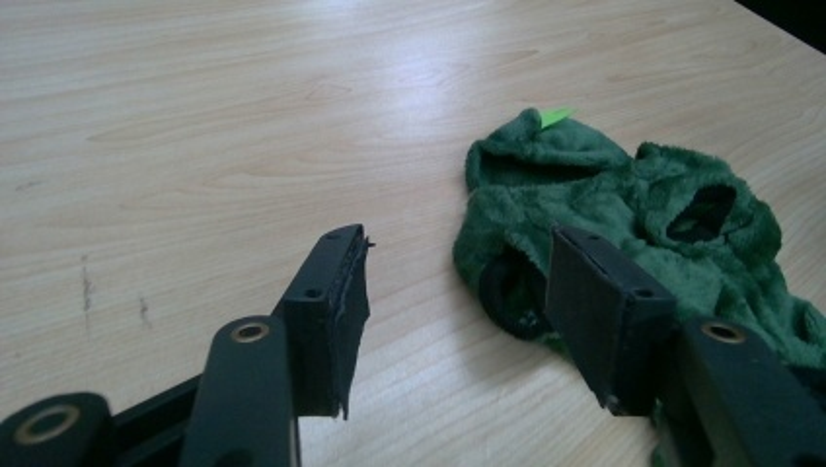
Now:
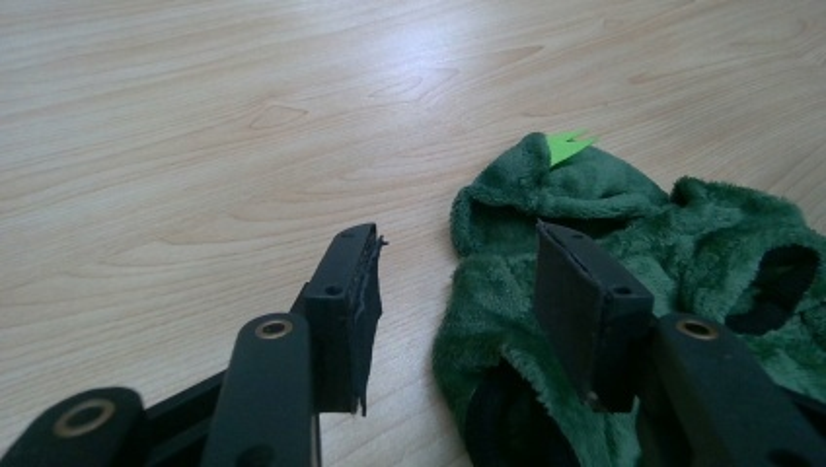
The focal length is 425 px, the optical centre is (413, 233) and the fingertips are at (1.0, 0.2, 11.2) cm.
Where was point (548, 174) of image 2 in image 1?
[539, 133]
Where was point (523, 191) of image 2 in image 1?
[520, 144]
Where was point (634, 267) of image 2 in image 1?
[602, 198]
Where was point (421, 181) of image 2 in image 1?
[442, 143]
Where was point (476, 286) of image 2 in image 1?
[485, 205]
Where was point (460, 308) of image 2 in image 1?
[473, 220]
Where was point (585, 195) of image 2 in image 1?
[567, 148]
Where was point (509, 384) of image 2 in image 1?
[509, 260]
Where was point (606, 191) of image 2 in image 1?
[584, 147]
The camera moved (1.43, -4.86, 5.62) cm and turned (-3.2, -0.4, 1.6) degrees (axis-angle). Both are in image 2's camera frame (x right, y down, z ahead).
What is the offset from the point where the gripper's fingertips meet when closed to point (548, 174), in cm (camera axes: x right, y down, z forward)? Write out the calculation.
In image 1: (539, 133)
Lens distortion: small
With the camera's turn undone = (539, 133) rotated by (3.2, 0.4, -1.6) degrees = (541, 104)
Shift in y = 104 - 174 = -70 px
Pixels from centre = 104 - 233 = -129 px
Depth = (focal length * move down - pixels from centre * move ahead) / shift = (425 * (-4.86) - (-129) * 5.62) / (-70) = (-2065.5 - (-724.98)) / (-70) = -1340.52 / (-70) = 19.2 cm
Right of the camera = (x - centre x) * depth / focal length = (548 - 413) * 19.2 / 425 = 6.1 cm
Down from the camera = (y - centre y) * depth / focal length = (174 - 233) * 19.2 / 425 = -2.7 cm
From the fingertips = (right, down, depth) - fingertips = (6.1, -2.7, 19.2) - (1.0, 0.2, 11.2) = (5.1, -2.9, 8.0) cm
Is that point where the fingertips would close? no
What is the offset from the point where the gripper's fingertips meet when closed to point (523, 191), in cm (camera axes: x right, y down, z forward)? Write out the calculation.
In image 1: (520, 144)
Lens distortion: small
With the camera's turn undone = (520, 144) rotated by (3.2, 0.4, -1.6) degrees = (522, 116)
Shift in y = 116 - 191 = -75 px
Pixels from centre = 116 - 233 = -117 px
Depth = (focal length * move down - pixels from centre * move ahead) / shift = (425 * (-4.86) - (-117) * 5.62) / (-75) = (-2065.5 - (-657.54)) / (-75) = -1407.96 / (-75) = 18.8 cm
Right of the camera = (x - centre x) * depth / focal length = (523 - 413) * 18.8 / 425 = 4.9 cm
Down from the camera = (y - centre y) * depth / focal length = (191 - 233) * 18.8 / 425 = -1.9 cm
From the fingertips = (right, down, depth) - fingertips = (4.9, -1.9, 18.8) - (1.0, 0.2, 11.2) = (3.9, -2.1, 7.6) cm
Is that point where the fingertips would close? no
